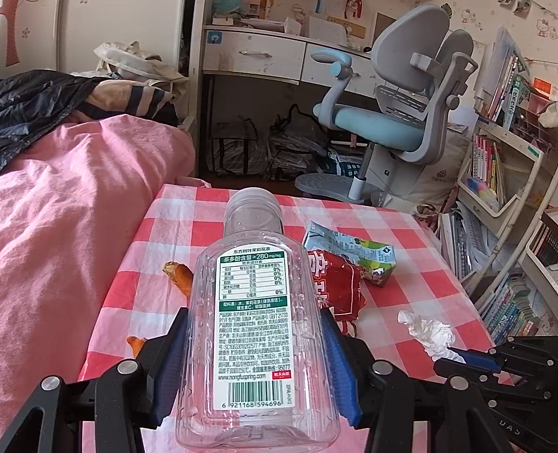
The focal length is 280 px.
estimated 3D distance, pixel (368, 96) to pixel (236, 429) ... 134 centimeters
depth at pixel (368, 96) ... 115 centimeters
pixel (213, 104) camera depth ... 155 centimeters
